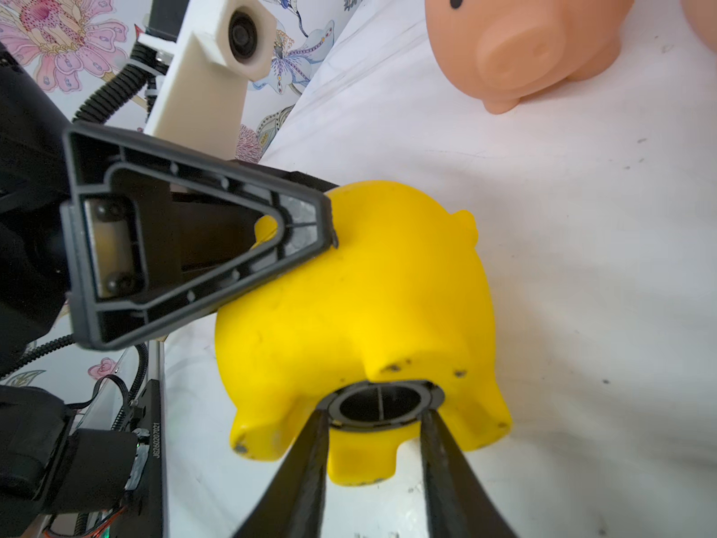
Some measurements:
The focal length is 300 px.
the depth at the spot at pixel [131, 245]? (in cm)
9.4
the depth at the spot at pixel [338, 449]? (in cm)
11.1
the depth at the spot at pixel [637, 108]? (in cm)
13.4
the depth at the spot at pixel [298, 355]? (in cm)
8.5
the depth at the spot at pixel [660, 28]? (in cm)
14.0
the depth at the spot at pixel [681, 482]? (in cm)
8.8
